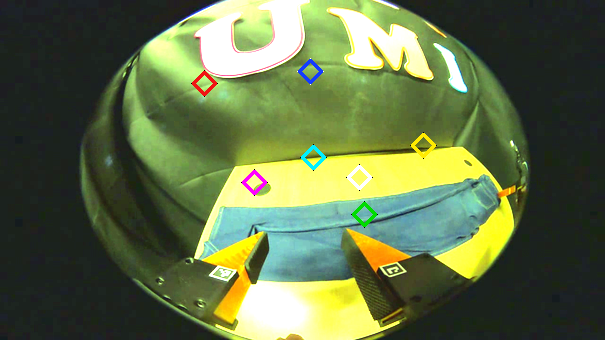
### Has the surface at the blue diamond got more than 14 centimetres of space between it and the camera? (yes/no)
Yes.

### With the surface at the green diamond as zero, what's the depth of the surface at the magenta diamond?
About 14.3 centimetres.

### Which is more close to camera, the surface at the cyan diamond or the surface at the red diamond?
The surface at the red diamond.

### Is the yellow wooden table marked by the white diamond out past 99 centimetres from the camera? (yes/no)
No.

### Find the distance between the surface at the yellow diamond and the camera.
About 43.3 centimetres.

